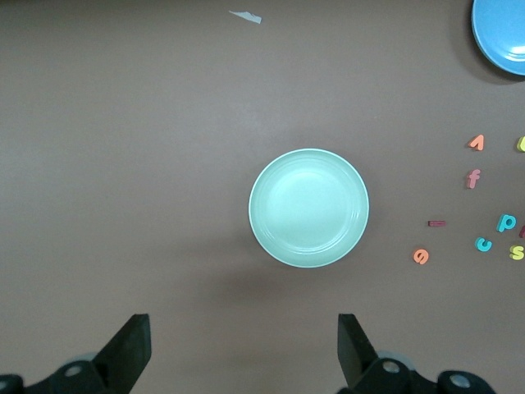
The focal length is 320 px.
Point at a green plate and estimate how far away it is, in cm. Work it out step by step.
Position in the image: (308, 199)
Endpoints: (266, 250), (351, 165)
Size in pixels = sqrt((351 - 266)**2 + (250 - 165)**2) = 120 px
Actual size ~ 19.6 cm
Distance from the camera = focal length * actual size / size in pixels = 320 * 19.6 / 120 = 52.3 cm
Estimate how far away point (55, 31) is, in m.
0.509
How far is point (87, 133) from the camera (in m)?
0.527
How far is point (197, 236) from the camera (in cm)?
54.8
